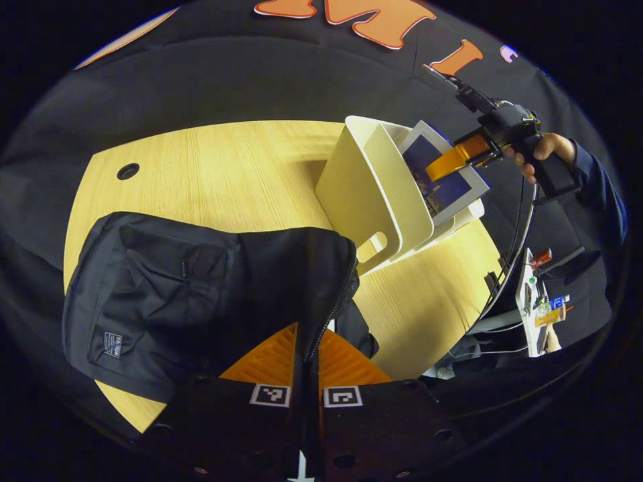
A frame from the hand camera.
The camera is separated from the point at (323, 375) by 8.1 centimeters.
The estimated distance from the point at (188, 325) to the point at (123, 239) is 16.6 centimeters.
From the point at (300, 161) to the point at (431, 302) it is 45.8 centimeters.
